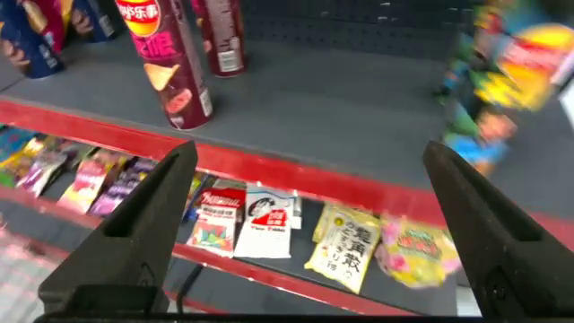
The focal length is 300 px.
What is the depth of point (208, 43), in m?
0.457
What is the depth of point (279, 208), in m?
0.762
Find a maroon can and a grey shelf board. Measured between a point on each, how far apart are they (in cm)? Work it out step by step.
Maroon can: at (154, 18), depth: about 28.4 cm
Grey shelf board: at (332, 109), depth: about 43.4 cm
Offset in the image plane: about 20.4 cm
Depth offset = 43.4 - 28.4 = 15.0 cm
Straight-line distance = sqrt(offset in the image plane^2 + depth offset^2) = sqrt(20.4^2 + 15.0^2) = 25.3 cm
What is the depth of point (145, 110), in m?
0.453
